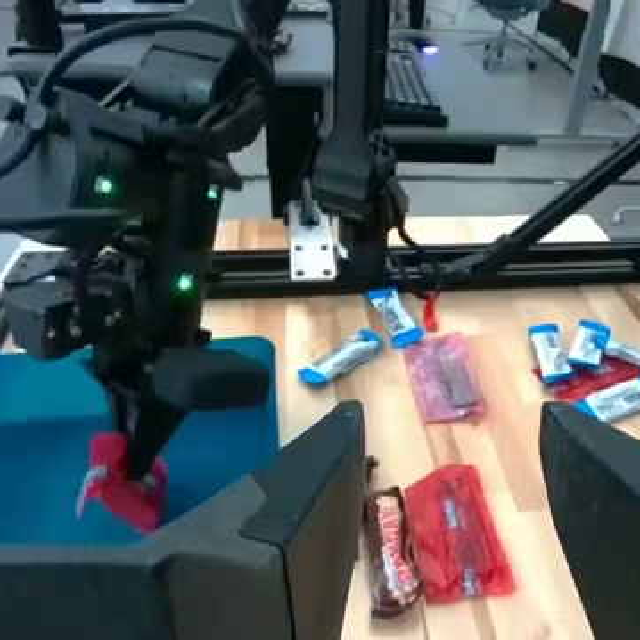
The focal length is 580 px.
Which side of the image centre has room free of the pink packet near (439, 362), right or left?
left

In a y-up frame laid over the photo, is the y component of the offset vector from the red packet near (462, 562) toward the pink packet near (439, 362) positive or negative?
positive

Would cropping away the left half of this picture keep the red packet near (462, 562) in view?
yes

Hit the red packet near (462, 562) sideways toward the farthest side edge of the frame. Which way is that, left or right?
left

